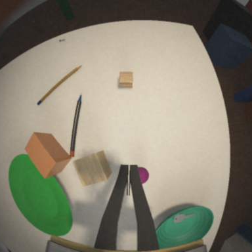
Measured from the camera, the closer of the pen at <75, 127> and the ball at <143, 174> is the ball.
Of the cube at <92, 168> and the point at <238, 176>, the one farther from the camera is the point at <238, 176>.
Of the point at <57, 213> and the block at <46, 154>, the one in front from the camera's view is the block at <46, 154>.
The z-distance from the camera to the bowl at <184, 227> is 6.4 inches.
